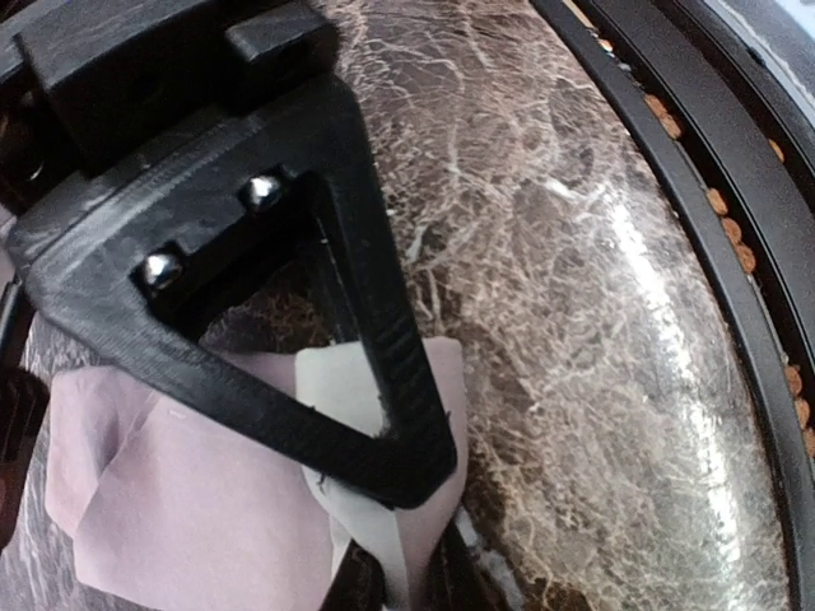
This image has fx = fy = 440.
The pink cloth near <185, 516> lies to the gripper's left.
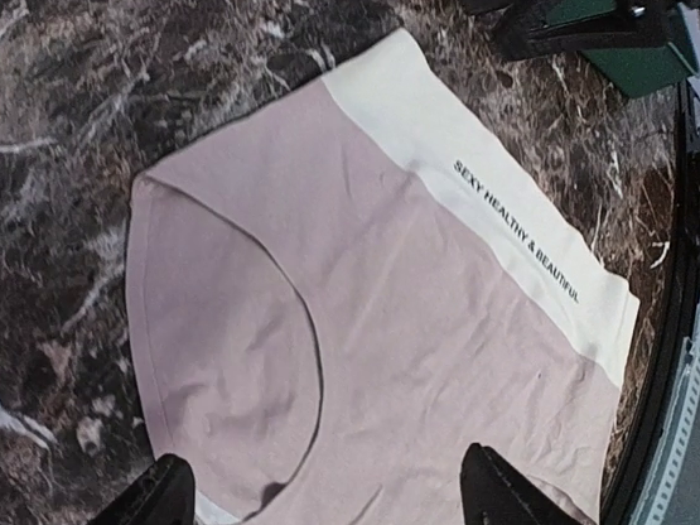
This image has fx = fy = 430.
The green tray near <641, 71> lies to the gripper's right.
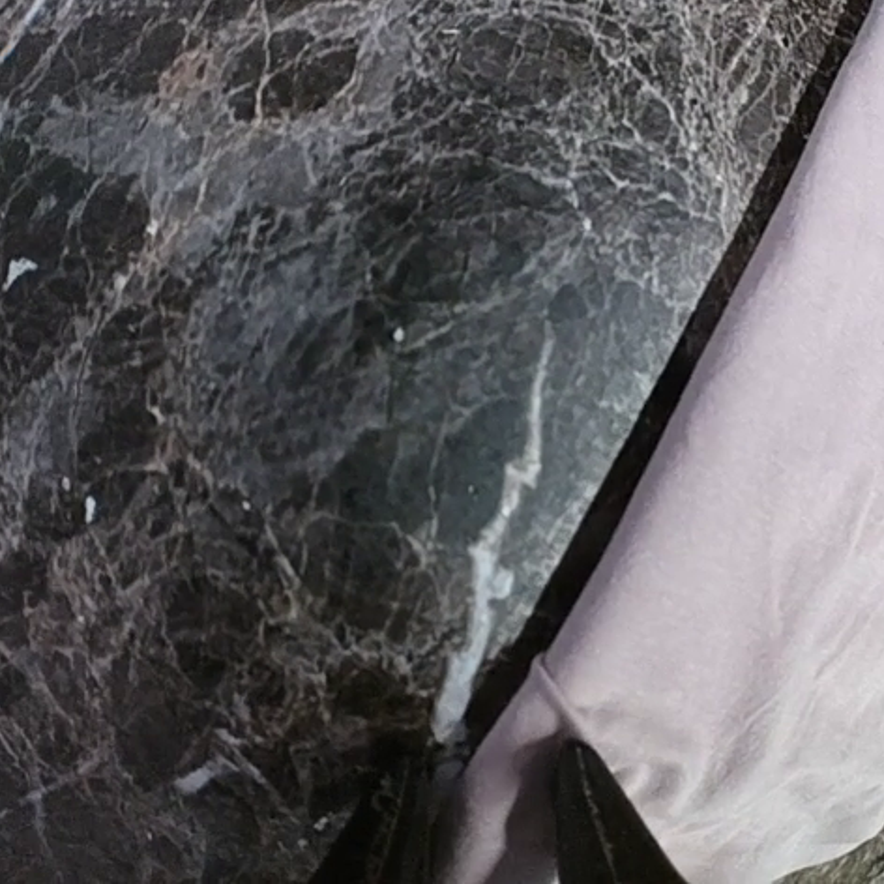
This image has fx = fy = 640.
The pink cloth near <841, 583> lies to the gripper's right.
